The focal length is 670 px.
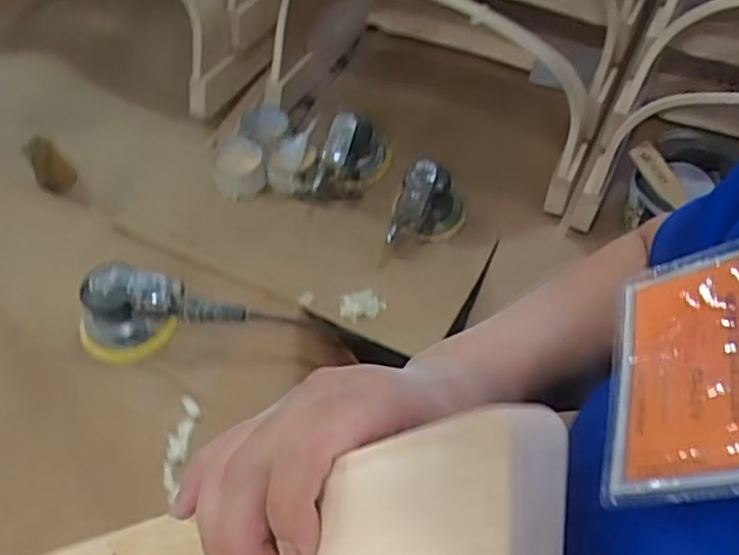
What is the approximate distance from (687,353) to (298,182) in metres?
0.859

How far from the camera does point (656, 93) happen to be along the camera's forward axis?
1.072 metres

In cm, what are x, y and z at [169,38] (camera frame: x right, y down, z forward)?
(-39.9, -47.7, 139.5)

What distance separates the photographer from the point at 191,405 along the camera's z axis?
80.1cm

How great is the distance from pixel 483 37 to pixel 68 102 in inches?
27.10

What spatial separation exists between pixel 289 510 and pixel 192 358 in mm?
656

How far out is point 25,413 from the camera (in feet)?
2.668

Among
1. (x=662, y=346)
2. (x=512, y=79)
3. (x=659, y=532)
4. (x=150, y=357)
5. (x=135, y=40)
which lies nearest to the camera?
(x=659, y=532)

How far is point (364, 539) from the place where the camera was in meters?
0.204

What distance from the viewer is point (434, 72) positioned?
1.146m

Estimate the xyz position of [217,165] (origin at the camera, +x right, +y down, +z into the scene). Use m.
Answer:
(-0.241, -0.179, 1.101)

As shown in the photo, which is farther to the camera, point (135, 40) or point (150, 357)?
point (135, 40)

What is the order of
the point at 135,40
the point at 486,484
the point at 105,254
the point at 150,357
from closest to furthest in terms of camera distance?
the point at 486,484 → the point at 150,357 → the point at 105,254 → the point at 135,40

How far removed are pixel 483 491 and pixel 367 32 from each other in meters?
1.193

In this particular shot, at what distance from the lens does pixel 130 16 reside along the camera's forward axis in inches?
54.67

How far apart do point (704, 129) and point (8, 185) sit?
40.98 inches

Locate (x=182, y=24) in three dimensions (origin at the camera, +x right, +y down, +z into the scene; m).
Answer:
(-0.361, -0.491, 1.353)

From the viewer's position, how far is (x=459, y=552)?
0.575 ft

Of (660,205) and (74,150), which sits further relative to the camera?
(74,150)

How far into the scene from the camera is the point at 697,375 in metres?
0.217

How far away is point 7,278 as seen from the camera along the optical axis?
0.940 metres

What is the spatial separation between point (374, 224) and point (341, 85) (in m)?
0.298
